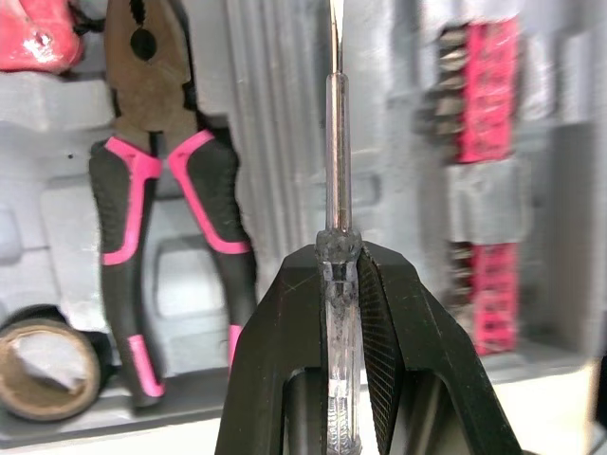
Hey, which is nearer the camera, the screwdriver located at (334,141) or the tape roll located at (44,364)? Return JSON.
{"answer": "screwdriver"}

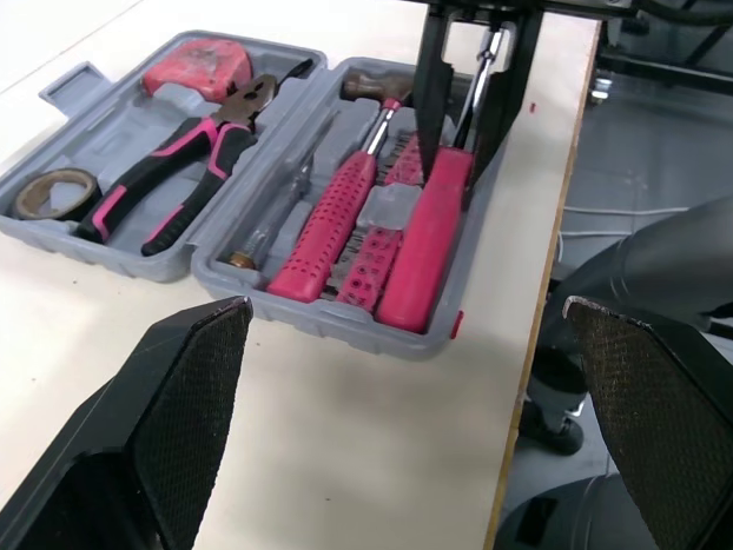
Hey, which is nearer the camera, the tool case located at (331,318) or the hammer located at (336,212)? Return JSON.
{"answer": "tool case"}

